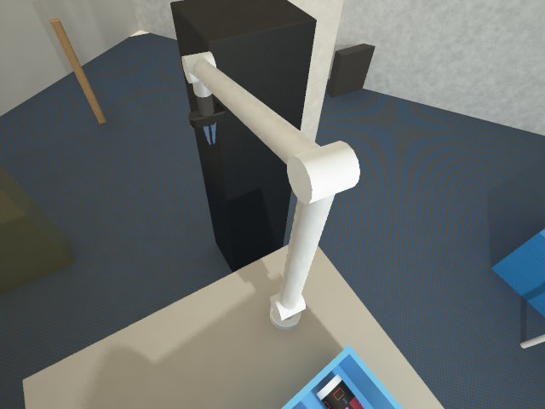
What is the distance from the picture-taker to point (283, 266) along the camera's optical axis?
37.16 inches

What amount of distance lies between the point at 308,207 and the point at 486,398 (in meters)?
1.81

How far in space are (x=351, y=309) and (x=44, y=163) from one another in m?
2.57

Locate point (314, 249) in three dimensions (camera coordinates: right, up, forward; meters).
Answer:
(0.072, -0.076, 0.521)

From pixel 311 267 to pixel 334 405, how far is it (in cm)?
36.5

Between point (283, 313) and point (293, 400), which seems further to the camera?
point (283, 313)

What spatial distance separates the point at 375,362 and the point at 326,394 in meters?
0.18

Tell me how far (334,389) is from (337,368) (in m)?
0.09

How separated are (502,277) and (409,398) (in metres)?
1.66

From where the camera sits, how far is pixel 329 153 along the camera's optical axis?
0.37 m

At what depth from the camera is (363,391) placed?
72.9 centimetres

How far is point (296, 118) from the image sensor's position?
1.15 m

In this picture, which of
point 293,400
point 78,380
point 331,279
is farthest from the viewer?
point 331,279

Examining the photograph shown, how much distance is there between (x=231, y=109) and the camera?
0.57 meters

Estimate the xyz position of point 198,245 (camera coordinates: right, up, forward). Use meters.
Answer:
(-0.481, -0.270, 2.004)

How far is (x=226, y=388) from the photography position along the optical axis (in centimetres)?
74.0

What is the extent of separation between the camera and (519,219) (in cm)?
226.7

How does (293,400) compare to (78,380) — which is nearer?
(293,400)

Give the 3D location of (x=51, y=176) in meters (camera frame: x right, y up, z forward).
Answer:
(-1.656, 0.207, 2.301)

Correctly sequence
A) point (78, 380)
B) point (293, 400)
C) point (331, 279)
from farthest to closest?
point (331, 279) > point (78, 380) > point (293, 400)

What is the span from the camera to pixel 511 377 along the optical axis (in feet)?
5.30

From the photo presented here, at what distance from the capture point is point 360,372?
68.8cm
